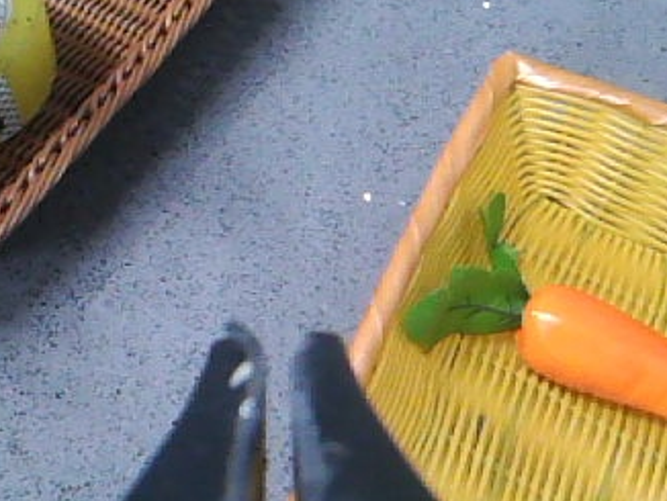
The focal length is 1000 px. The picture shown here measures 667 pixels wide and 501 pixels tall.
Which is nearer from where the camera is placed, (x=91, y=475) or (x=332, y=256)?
(x=91, y=475)

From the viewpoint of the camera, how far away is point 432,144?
0.541 meters

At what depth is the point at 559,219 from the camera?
0.511 m

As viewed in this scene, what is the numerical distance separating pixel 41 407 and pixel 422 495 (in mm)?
398

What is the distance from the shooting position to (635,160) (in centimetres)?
48.9

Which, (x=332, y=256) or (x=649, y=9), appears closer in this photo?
(x=332, y=256)

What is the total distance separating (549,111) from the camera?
1.613 ft

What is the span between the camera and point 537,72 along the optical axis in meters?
0.487

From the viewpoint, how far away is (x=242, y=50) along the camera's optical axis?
1.854 ft

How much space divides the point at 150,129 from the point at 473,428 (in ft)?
0.744

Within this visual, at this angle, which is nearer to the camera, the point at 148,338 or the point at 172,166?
the point at 148,338

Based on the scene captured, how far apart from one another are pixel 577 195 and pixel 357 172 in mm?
111

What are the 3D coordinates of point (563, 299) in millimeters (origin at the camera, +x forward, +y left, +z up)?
(446, -99, -20)

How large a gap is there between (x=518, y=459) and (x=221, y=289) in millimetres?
154

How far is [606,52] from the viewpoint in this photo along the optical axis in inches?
22.96

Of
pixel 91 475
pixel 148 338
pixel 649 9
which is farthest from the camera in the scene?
pixel 649 9

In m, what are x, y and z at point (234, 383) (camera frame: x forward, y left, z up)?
(0.099, 0.010, -0.013)

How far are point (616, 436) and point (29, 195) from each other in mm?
274

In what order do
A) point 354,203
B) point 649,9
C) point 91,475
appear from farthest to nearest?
point 649,9 → point 354,203 → point 91,475

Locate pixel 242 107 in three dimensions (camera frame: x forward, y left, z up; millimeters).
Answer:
(545, 50, 79)

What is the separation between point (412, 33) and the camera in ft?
1.906

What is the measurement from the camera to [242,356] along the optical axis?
108mm

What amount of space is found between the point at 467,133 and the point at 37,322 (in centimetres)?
21.9
